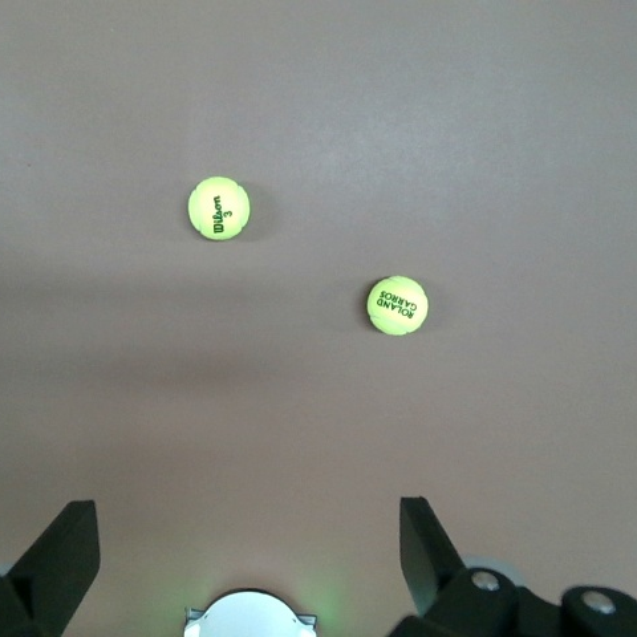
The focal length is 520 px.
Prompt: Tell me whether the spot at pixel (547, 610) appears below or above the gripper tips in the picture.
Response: below

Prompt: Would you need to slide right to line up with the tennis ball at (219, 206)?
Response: no

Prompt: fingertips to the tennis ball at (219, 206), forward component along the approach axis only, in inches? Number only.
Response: 15.9

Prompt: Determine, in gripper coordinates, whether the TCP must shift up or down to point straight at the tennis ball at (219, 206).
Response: up

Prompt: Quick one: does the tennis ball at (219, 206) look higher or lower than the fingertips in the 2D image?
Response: higher

